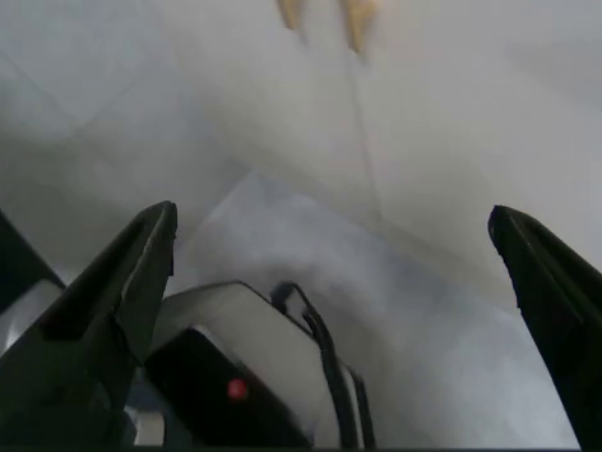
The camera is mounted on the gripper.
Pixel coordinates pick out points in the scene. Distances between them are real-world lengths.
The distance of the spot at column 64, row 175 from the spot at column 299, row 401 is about 545mm.
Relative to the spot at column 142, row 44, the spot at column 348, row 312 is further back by 119mm.
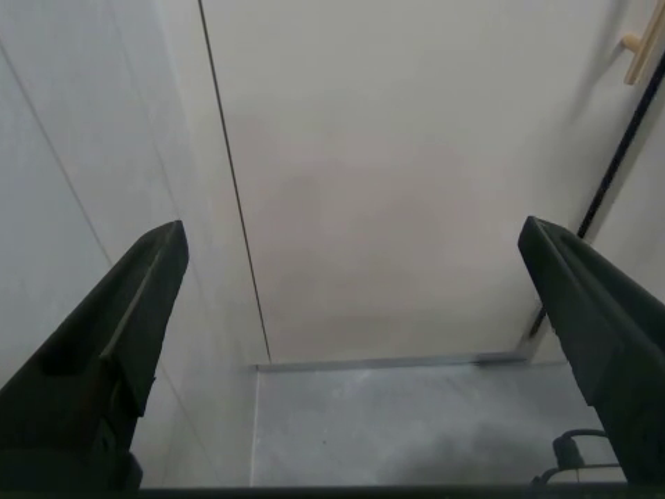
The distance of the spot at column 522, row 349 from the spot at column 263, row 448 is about 447mm.
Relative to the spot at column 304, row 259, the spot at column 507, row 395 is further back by 214mm.
